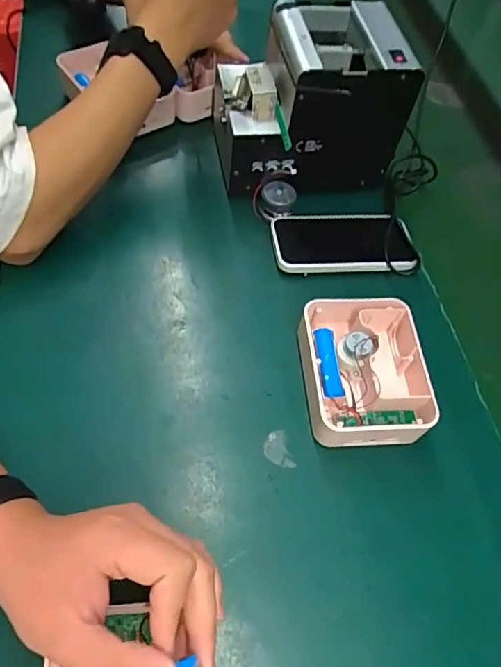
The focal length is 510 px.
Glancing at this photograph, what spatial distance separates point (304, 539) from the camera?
394 millimetres

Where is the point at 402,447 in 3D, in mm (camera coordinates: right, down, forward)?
(131, 98, 438)

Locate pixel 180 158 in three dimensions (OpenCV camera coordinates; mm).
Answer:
(-84, -208, 623)

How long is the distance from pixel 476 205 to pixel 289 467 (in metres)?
0.411

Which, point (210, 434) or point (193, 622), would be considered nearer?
point (193, 622)

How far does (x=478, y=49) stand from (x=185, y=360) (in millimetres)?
1029

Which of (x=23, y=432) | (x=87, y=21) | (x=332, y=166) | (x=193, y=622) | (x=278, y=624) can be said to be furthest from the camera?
(x=87, y=21)

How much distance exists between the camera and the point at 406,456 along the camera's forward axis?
1.431 ft

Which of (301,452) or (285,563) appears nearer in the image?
(285,563)

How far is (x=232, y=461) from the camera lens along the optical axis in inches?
16.35

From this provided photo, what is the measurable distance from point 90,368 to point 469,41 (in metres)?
1.090

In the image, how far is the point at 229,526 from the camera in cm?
39.0

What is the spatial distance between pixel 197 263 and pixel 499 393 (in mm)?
326

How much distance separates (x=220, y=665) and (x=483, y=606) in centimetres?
20.0

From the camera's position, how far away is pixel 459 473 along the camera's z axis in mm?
438

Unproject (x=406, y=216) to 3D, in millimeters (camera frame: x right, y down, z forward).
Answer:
(175, -131, 589)

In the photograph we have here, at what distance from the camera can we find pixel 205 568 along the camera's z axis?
0.284 meters

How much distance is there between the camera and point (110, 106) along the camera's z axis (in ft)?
1.610

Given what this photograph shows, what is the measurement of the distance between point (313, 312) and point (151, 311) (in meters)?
0.154

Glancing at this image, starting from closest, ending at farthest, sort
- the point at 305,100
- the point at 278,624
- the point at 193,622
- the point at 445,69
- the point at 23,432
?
the point at 193,622
the point at 278,624
the point at 23,432
the point at 305,100
the point at 445,69

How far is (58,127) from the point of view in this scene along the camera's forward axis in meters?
0.468

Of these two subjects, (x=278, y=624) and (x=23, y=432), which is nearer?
(x=278, y=624)

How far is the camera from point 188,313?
496mm
